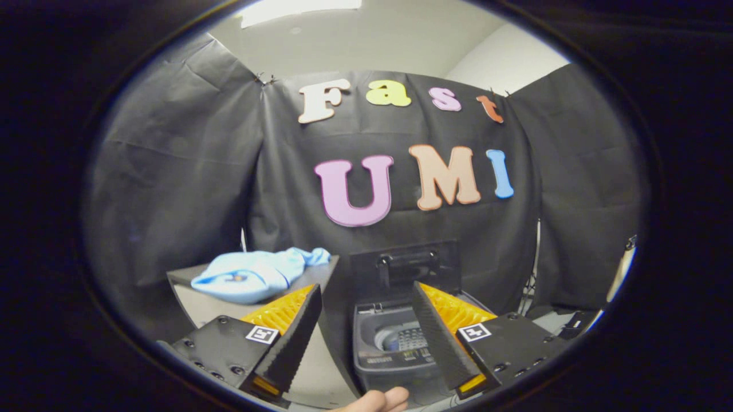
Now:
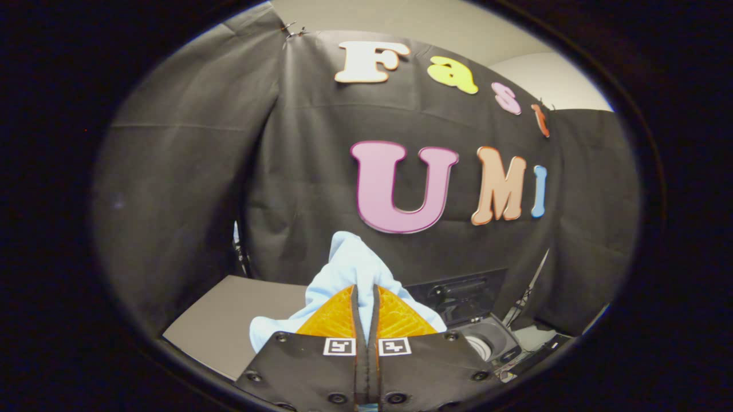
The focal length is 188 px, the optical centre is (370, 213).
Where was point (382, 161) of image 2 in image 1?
[336, 174]
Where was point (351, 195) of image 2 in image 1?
[320, 201]
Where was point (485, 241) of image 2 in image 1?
[445, 225]
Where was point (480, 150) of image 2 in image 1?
[411, 149]
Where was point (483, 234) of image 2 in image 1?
[442, 219]
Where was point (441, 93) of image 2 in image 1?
[377, 113]
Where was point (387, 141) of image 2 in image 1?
[338, 159]
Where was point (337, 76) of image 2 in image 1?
[299, 119]
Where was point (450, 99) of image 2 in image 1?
[386, 116]
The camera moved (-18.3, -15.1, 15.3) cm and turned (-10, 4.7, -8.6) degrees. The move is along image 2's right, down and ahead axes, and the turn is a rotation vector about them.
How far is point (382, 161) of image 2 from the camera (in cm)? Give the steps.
Match in image 1: (336, 174)
Lens distortion: too large to triangulate
Depth: about 49.8 cm
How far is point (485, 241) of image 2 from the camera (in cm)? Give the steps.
Match in image 1: (445, 225)
Lens distortion: too large to triangulate
Depth: about 59.3 cm
